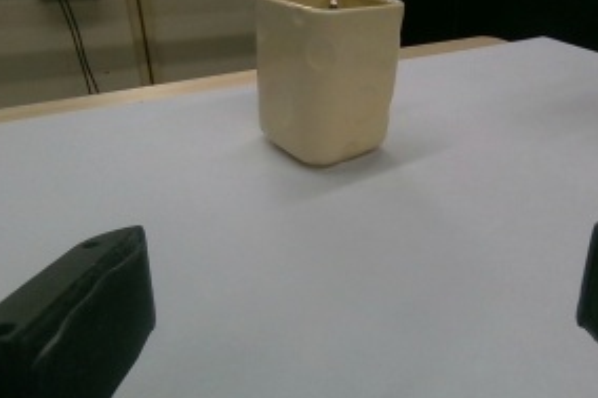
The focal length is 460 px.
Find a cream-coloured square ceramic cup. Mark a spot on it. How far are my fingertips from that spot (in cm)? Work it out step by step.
Where the fingertips would meet: pixel (359, 242), depth ≈ 11.4 cm
Cream-coloured square ceramic cup: pixel (331, 70), depth ≈ 28.6 cm
Forward = object depth - fingertip depth = 28.6 - 11.4 = 17.2 cm
Right of the fingertips ≈ -0.3 cm
Down from the fingertips ≈ -9.7 cm
Distance = √(forward² + right² + down²) = √(17.2² + (-0.3)² + (-9.7)²) = 19.7 cm
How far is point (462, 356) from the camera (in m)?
0.202
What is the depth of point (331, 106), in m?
0.300
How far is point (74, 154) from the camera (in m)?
0.334
